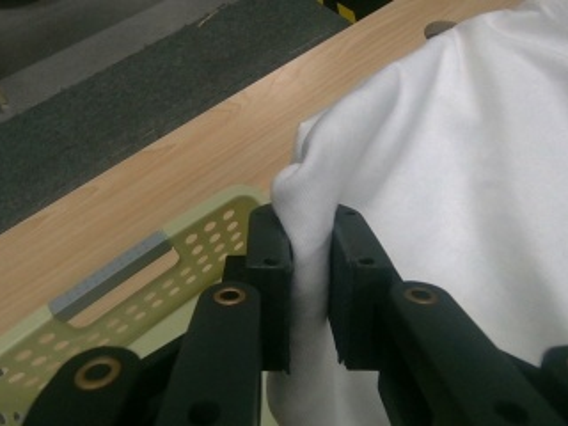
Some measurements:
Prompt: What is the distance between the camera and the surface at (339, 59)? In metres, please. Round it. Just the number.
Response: 0.4

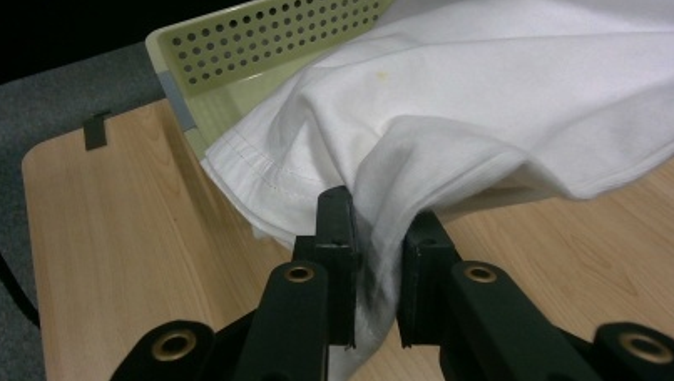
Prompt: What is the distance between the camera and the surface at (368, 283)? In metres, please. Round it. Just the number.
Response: 0.1

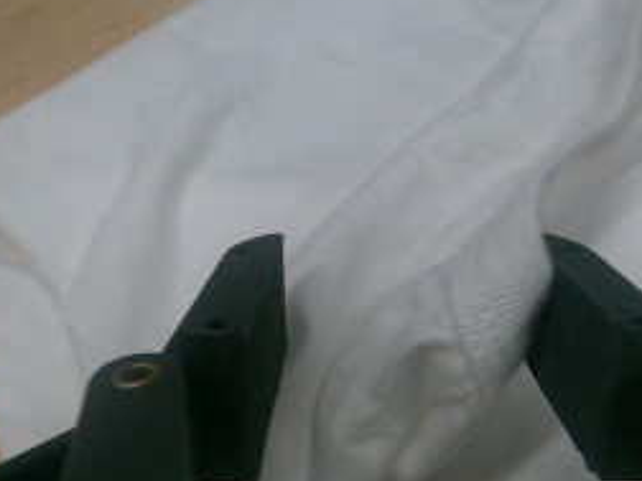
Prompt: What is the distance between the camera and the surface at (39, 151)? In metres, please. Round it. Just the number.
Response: 0.2

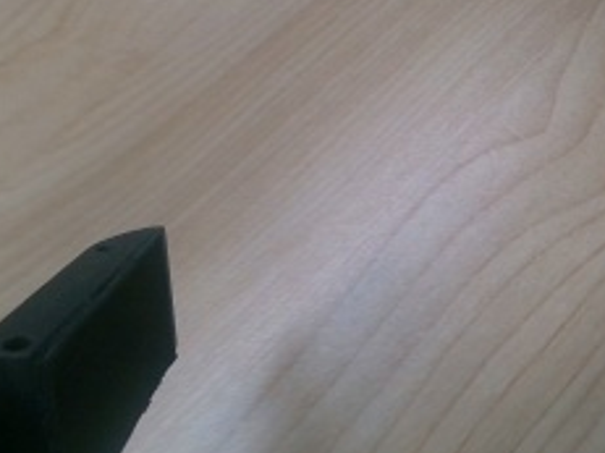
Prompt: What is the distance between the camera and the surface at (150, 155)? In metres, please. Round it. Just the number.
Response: 0.2

